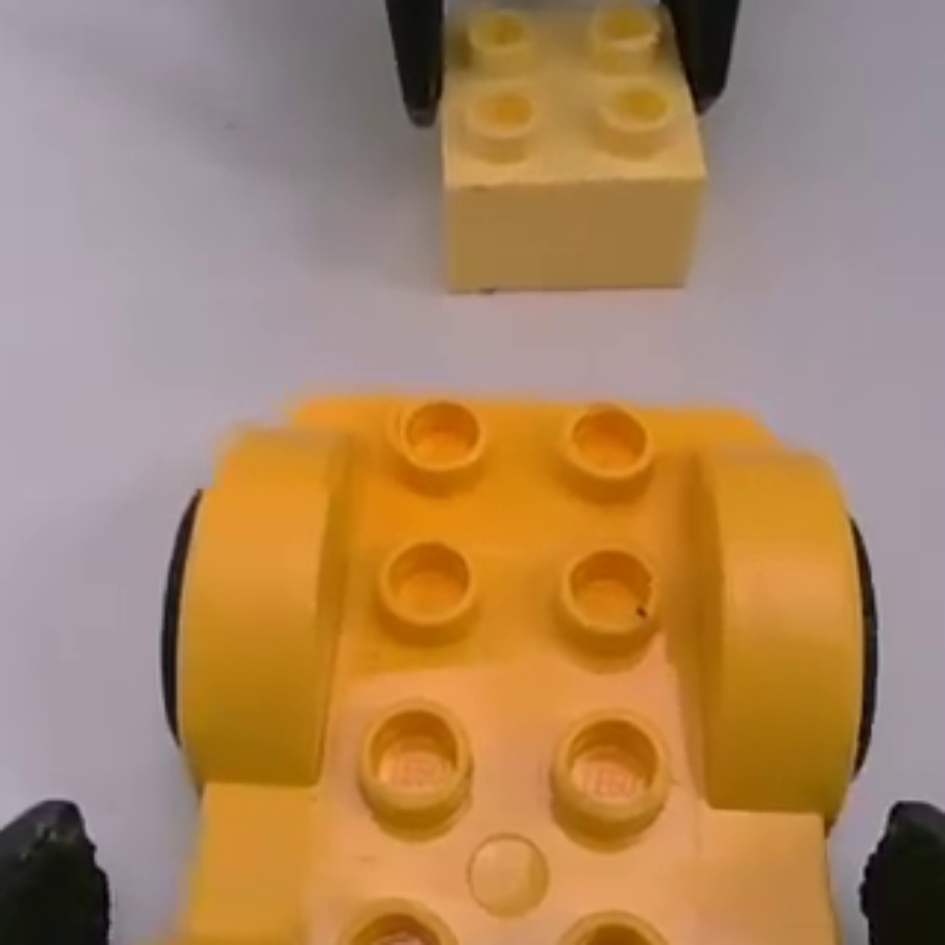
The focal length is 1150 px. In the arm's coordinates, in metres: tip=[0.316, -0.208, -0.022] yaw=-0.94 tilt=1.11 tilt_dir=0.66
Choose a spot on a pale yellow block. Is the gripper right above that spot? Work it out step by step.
Pale yellow block: at (575, 175)
Going straight down, the gripper lands at: (478, 869)
Error right in the image ≈ 0.012 m
Error up in the image ≈ 0.079 m
Image right, in the arm's axes = (cos(yaw), sin(yaw)) = (cos(-0.94), sin(-0.94)) = (0.590, -0.808)
Image up, in the arm's axes = (-sin(yaw), cos(yaw)) = (0.808, 0.590)
Move = error right * image right + error up * image up = 0.012 * (0.590, -0.808) + 0.079 * (0.808, 0.590) = (0.071, 0.037) m
Target = tip + move = (0.316, -0.208) + (0.071, 0.037) = (0.387, -0.171) m
Length of the move = sqrt(0.071^2 + 0.037^2) = 0.080 m
Lined up (within 0.02 m)? 0.080 >= 0.02, so no
